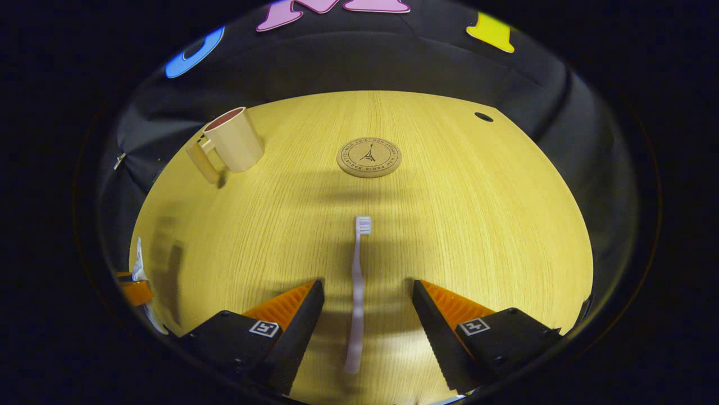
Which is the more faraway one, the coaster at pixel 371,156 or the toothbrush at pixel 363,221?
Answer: The coaster is deeper.
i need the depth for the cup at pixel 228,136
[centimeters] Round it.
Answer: Roughly 19 cm.
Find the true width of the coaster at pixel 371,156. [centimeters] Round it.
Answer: My estimate is 9 cm.
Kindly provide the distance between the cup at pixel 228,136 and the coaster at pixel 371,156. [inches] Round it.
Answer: About 9 in apart.
